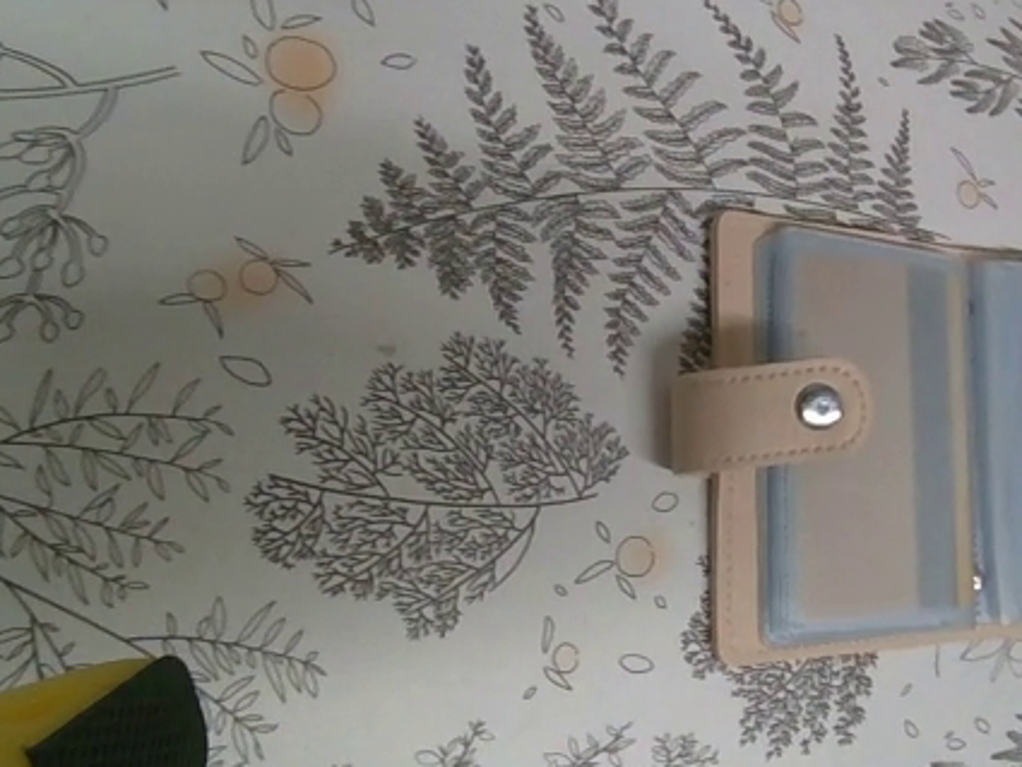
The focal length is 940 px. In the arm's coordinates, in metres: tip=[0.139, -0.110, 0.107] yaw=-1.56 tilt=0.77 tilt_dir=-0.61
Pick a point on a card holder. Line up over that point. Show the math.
Card holder: pixel (941, 462)
Where the gripper would land: (401, 605)
Offset right in the image: about 0.133 m
Offset up in the image: about 0.027 m
Image right, in the arm's axes = (cos(yaw), sin(yaw)) = (cos(-1.56), sin(-1.56)) = (0.011, -1.000)
Image up, in the arm's axes = (-sin(yaw), cos(yaw)) = (1.000, 0.011)
Move = offset right * image right + offset up * image up = 0.133 * (0.011, -1.000) + 0.027 * (1.000, 0.011) = (0.028, -0.133) m
Goal = tip + move = (0.139, -0.110) + (0.028, -0.133) = (0.167, -0.243) m
Distance to move = sqrt(0.028^2 + (-0.133)^2) = 0.136 m
Lined up already (within 0.02 m)? 0.136 >= 0.02, so no
